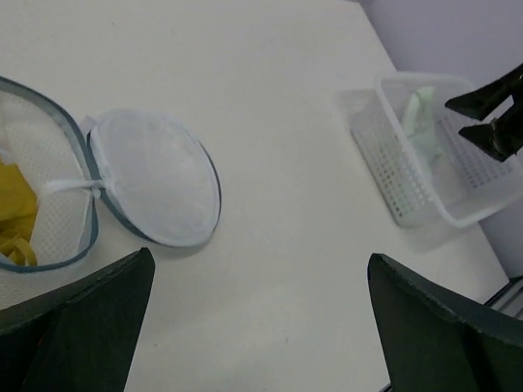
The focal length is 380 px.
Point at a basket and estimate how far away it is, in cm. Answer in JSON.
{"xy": [468, 193], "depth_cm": 78.0}
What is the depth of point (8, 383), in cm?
7.0
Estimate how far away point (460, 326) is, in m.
0.078
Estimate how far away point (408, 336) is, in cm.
10.6
